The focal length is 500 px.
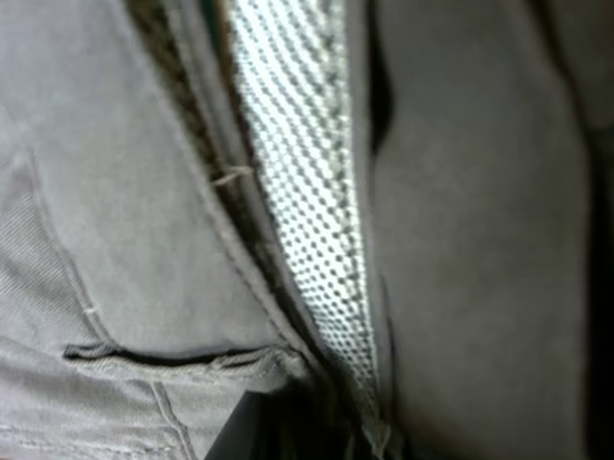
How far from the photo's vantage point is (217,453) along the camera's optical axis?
6.5 centimetres

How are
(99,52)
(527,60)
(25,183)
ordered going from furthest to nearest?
1. (25,183)
2. (99,52)
3. (527,60)

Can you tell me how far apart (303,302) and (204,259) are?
0.068 ft

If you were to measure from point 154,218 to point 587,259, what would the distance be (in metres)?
0.071

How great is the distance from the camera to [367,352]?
0.087m

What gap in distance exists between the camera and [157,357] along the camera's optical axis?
0.359ft

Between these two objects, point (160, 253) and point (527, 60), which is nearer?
point (527, 60)

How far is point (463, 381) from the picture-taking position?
0.081m

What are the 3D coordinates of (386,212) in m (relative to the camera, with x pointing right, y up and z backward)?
(0.012, 0.003, -0.076)

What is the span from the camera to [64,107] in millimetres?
92

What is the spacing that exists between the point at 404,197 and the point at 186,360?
0.201ft

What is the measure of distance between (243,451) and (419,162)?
0.047m

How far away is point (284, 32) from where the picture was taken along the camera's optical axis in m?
0.071

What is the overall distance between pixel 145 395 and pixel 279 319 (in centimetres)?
4.9

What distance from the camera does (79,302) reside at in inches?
4.44

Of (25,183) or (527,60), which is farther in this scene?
(25,183)

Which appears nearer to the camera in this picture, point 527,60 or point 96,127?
point 527,60

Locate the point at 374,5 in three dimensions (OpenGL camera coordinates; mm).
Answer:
(8, 29, -64)

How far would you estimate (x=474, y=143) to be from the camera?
0.067 metres

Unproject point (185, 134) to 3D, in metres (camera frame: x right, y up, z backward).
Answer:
(-0.021, 0.016, -0.084)

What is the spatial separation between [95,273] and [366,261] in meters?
0.062

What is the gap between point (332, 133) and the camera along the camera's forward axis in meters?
0.074

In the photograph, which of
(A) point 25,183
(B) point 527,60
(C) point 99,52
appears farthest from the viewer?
(A) point 25,183
